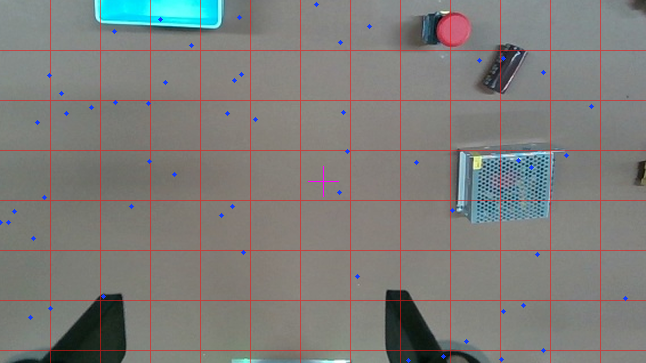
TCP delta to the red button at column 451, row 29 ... Right: 20 cm, then up: 15 cm, then forward: 36 cm
